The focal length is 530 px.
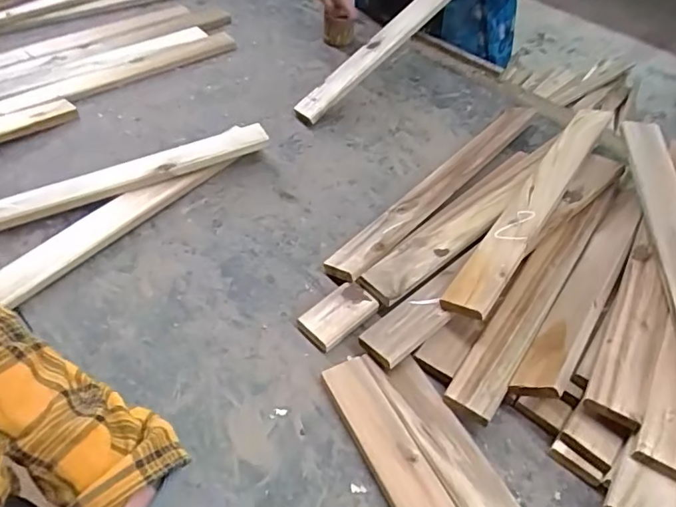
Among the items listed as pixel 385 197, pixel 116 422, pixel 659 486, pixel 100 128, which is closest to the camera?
pixel 116 422

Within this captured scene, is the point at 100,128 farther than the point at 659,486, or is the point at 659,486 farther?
the point at 100,128

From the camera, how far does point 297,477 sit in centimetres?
49.8

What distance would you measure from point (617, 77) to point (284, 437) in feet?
7.786

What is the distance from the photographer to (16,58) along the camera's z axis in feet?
3.139

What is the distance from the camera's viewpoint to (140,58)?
967 mm

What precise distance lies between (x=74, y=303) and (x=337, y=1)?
27.36 inches

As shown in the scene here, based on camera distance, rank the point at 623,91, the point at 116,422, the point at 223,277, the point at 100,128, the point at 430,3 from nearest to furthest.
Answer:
the point at 116,422, the point at 223,277, the point at 100,128, the point at 430,3, the point at 623,91

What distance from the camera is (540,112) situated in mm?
927

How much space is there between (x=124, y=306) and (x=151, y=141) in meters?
0.314

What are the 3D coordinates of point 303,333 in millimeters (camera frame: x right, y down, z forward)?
(-40, 90, 603)

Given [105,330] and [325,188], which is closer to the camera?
[105,330]

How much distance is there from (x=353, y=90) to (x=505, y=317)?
490 mm

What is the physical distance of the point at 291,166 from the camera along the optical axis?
0.794 meters

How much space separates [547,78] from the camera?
2419 mm

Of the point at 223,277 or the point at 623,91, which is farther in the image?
the point at 623,91

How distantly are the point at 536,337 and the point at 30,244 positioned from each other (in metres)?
0.607

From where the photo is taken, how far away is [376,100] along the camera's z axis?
3.080ft

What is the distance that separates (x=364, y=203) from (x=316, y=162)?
0.363ft

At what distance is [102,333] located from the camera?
59.0cm

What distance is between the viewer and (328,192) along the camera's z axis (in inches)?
30.29

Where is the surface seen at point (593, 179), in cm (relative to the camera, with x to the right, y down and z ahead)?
(36.0, -10.4, 74.7)

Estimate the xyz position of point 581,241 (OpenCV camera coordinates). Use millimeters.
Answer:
(316, -15, 687)
